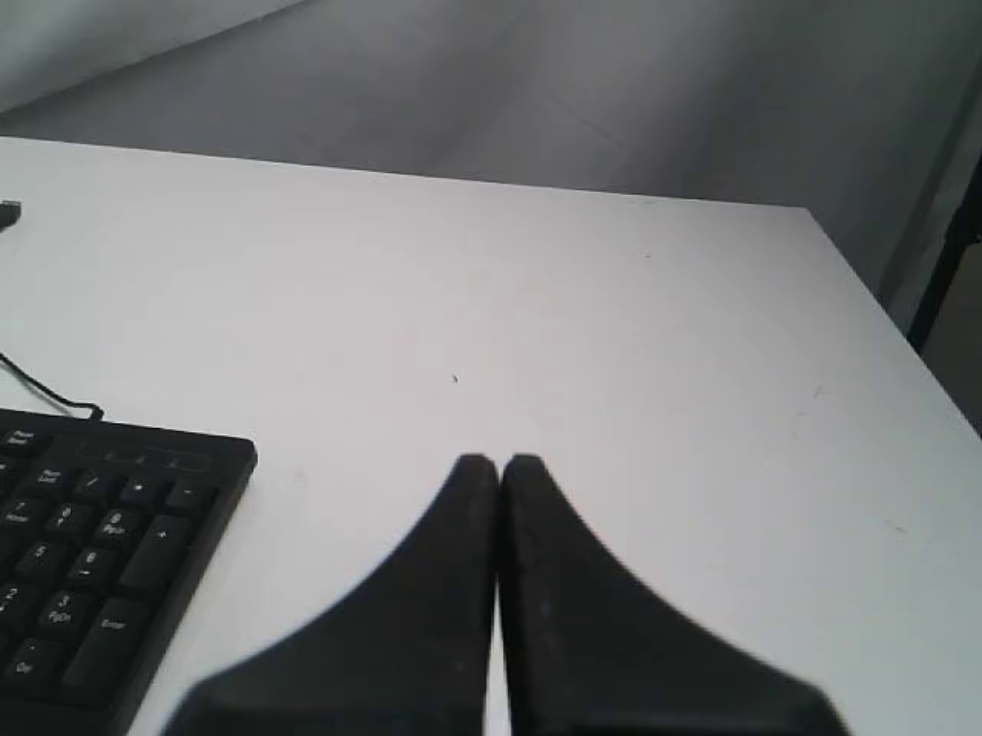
What's the approach-axis offset to the keyboard at pixel (114,509) from the fingertips? 15.6 centimeters
which way to nudge the arm for the keyboard at pixel (114,509), left or right left
